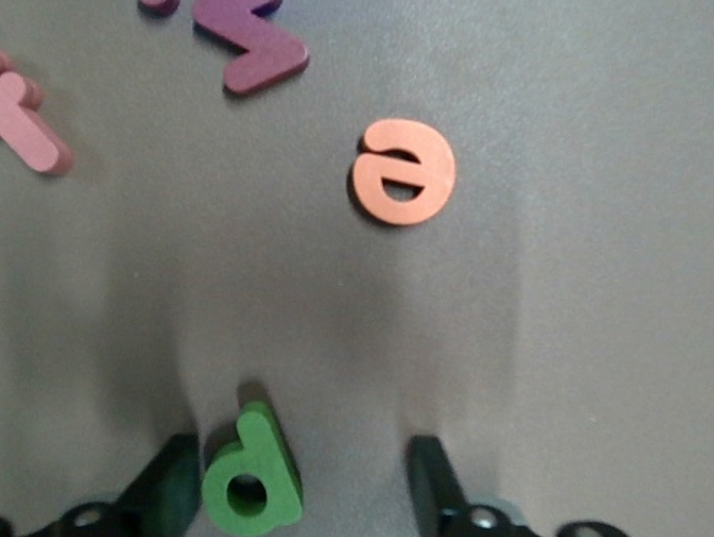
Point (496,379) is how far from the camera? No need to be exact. 0.15 m
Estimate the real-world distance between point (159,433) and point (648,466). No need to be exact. 0.13 m
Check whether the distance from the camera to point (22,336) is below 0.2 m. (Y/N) Y
